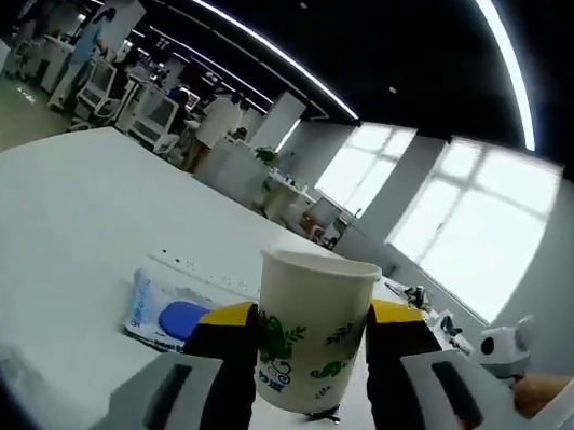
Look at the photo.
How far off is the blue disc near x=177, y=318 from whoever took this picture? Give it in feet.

0.9

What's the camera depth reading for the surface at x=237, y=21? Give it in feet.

8.6

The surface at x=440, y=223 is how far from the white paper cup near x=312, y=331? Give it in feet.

9.0

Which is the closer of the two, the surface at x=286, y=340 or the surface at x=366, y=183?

surface at x=286, y=340

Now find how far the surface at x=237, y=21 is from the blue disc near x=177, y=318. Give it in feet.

13.3

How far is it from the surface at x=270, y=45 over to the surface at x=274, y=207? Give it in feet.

9.2

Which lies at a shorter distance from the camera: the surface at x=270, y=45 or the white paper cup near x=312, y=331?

white paper cup near x=312, y=331

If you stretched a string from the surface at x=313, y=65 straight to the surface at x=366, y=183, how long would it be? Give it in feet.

8.1

